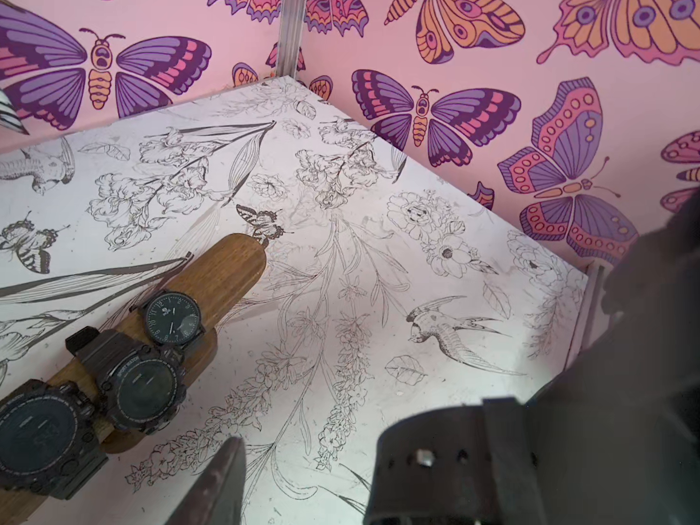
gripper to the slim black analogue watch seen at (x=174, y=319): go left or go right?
Easy: left.
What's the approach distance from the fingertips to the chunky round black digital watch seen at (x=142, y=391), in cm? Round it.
10 cm in the pointing direction.
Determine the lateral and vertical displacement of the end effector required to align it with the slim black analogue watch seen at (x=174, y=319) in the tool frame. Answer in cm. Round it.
Go 11 cm left and 5 cm down.
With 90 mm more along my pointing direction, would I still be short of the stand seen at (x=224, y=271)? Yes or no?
Yes
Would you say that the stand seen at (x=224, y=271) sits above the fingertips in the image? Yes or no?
Yes.
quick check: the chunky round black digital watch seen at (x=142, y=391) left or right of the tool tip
Left!
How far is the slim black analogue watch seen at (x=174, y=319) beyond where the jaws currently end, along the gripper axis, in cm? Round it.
15 cm more.
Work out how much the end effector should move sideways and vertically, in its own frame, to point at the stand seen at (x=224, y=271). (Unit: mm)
Shift 88 mm left and 42 mm down.
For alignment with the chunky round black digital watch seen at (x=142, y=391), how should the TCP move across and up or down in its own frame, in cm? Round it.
Shift 12 cm left and 7 cm down.
